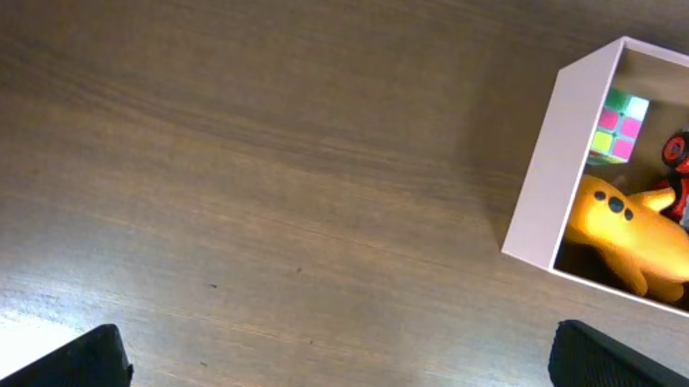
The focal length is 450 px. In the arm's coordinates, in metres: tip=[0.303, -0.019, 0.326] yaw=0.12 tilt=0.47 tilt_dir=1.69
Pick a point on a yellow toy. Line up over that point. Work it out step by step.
Yellow toy: at (649, 251)
Spot straight below the gripper: (343, 230)
Gap right in the picture ≈ 0.253 m
Gap up in the picture ≈ -0.011 m
Picture right, in the arm's axes = (cos(yaw), sin(yaw)) = (cos(0.12), sin(0.12)) = (0.993, 0.120)
Picture up, in the arm's axes = (-sin(yaw), cos(yaw)) = (-0.120, 0.993)
Move = gap right × picture right + gap up × picture up = 0.253 × (0.993, 0.120) + (-0.011) × (-0.120, 0.993) = (0.253, 0.019) m
Goal = tip + move = (0.303, -0.019) + (0.253, 0.019) = (0.556, 0.000) m
Distance to move = √(0.253² + 0.019²) = 0.254 m
Lined up before the move (within 0.02 m)? 0.254 ≥ 0.02, so no
